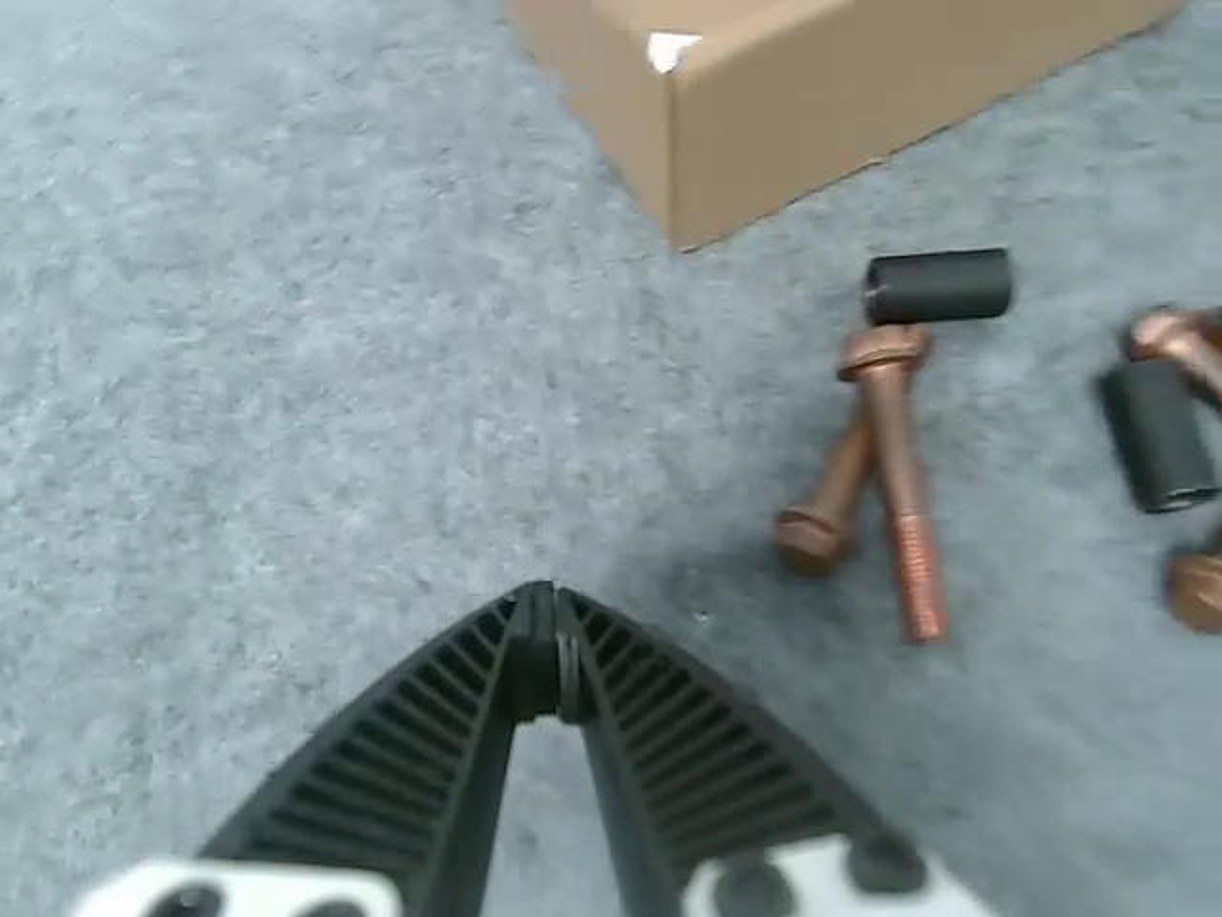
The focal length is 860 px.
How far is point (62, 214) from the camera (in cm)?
27.6
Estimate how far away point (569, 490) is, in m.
0.225
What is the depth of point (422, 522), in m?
0.225
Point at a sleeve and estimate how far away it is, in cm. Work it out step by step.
Pixel: (936, 285)
Opposite edges: (935, 253), (940, 322)
Span in the image = sqrt((940 - 935)^2 + (322 - 253)^2) = 69 px
Physical span ≈ 1.8 cm
Distance = focal length * physical span / span in the image = 860 * 1.8 / 69 = 22.4 cm
